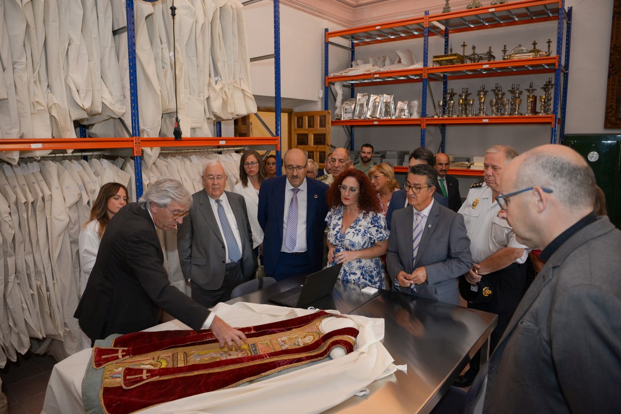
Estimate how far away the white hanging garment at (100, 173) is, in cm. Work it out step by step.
Endpoints: (93, 158), (105, 183)
Real size ≈ 22.0 cm
Size in pixels = sqrt((105 - 93)^2 + (183 - 158)^2) = 28 px
Focal length ≈ 430 px
Distance from the camera = focal length * real size / size in pixels = 430 * 22.0 / 28 = 337.9 cm
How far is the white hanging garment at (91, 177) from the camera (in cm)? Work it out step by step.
Endpoints: (80, 160), (98, 193)
Real size ≈ 29.4 cm
Size in pixels = sqrt((98 - 80)^2 + (193 - 160)^2) = 38 px
Distance from the camera = focal length * real size / size in pixels = 430 * 29.4 / 38 = 332.7 cm
